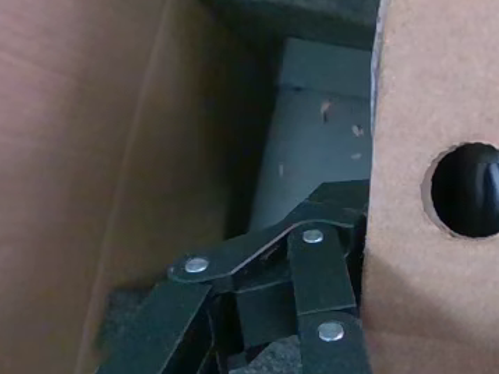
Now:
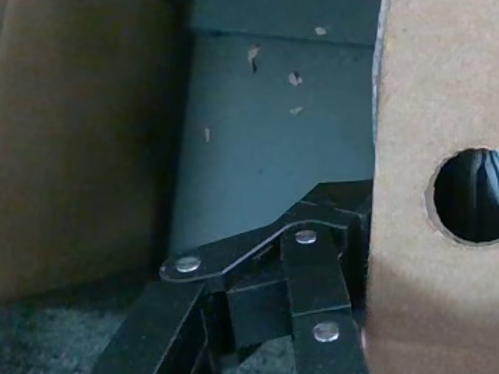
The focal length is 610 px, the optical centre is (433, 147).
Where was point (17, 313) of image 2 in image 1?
[129, 301]
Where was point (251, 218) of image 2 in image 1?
hidden
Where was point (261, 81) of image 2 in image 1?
[329, 130]
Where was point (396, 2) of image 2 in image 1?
moved
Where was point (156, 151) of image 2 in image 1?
[237, 181]
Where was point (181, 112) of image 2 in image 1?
[262, 150]
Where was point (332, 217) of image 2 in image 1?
on the gripper
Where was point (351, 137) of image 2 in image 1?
hidden
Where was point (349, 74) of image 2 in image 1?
hidden
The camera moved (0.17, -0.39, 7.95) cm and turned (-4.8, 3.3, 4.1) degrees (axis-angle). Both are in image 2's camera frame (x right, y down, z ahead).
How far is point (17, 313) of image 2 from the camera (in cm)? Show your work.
In image 1: (129, 301)
Lens distortion: too large to triangulate
Depth by eye ≈ 31.8 cm
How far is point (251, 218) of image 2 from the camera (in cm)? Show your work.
In image 1: hidden, so can't triangulate
Depth by eye ≈ 42.9 cm
